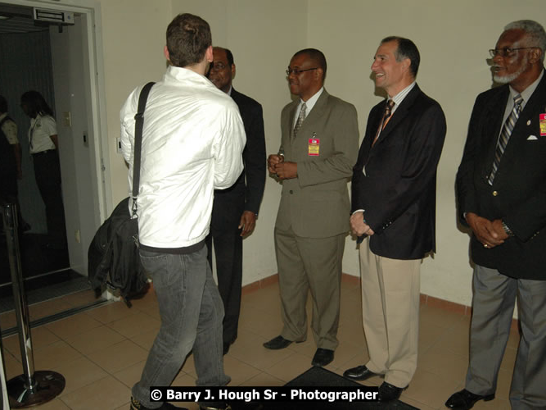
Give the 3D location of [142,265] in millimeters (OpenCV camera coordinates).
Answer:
(-560, 258, 1920)

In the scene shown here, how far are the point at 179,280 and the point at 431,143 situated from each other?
1377 millimetres

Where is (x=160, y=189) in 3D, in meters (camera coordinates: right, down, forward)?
(-0.44, -0.06, 1.74)

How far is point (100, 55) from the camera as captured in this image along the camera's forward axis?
131 inches

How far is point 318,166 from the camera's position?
8.63 ft

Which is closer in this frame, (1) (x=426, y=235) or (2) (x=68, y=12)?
(1) (x=426, y=235)

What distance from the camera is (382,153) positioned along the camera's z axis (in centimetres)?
232

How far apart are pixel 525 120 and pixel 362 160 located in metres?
0.84

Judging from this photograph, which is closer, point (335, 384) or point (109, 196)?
point (335, 384)

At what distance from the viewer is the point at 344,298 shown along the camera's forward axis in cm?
388

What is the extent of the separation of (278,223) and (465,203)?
3.72ft

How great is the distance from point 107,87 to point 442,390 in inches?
121

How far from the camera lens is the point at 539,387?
2.11 meters

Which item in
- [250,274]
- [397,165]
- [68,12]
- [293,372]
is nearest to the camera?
[397,165]

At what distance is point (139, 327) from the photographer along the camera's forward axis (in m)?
3.29

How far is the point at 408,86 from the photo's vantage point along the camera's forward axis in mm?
2313

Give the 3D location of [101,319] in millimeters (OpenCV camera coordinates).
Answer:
(-1307, 873, 3436)

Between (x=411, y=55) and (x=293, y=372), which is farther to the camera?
(x=293, y=372)

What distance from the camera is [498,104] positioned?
2.27 meters

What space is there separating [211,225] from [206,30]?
1253 mm

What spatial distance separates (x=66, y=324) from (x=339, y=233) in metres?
2.18

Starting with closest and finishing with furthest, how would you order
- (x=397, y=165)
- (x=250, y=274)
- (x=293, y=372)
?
1. (x=397, y=165)
2. (x=293, y=372)
3. (x=250, y=274)

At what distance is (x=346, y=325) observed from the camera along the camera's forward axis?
11.0 ft
